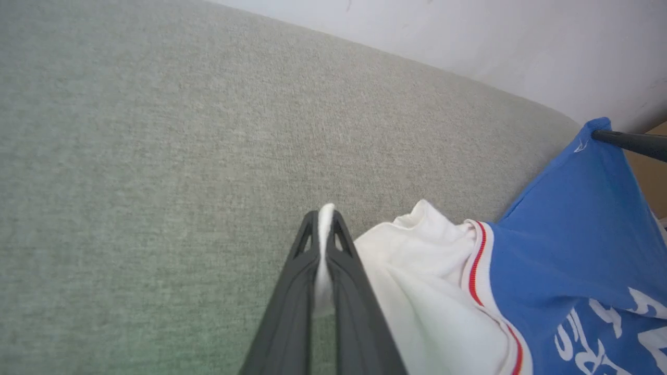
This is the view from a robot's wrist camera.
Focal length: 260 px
1. What's farther from the viewpoint: the white sleeve @ (417, 261) or the pale wall @ (469, 36)? Return JSON.
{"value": "pale wall"}
2. Say which is nearer to the lens: the spot at pixel (213, 28) or the spot at pixel (150, 115). Return JSON.
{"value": "spot at pixel (150, 115)"}
3. dist the pale wall @ (469, 36) to the white sleeve @ (417, 261) (centimetres)? Roughly is fine. Return JSON.
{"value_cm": 52}
4. camera to the spot at pixel (235, 317) distance pls
(in centimetres) Roughly is fine. Return JSON.
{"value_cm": 11}
5. what is distance of the spot at pixel (599, 75) to the camera
(in centimetres) Roughly is fine. Return JSON.
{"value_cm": 60}
6. Work out which of the spot at pixel (109, 236) and the spot at pixel (467, 274) is closer to the camera. Return JSON.
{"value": "spot at pixel (109, 236)"}
7. How far does the camera sit from the spot at pixel (394, 48) (centimetres)? Roughly is fine. Return JSON.
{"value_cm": 49}
8. Q: distance between the spot at pixel (235, 317) and the spot at pixel (599, 75) (centimetres)? Roughly is fine. Return JSON.
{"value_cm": 91}
